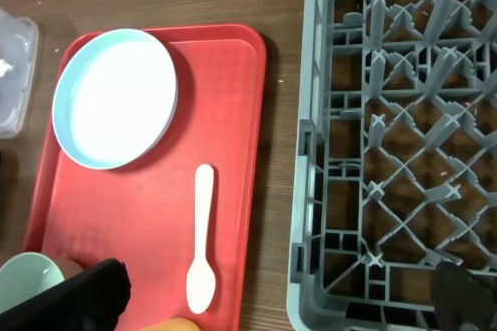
### In this wrist-cam shot, is the plate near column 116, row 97 right of the fingers? (Y/N)
N.

### After going 0.2 metres forward, am I still short of the plate? (Y/N)
Y.

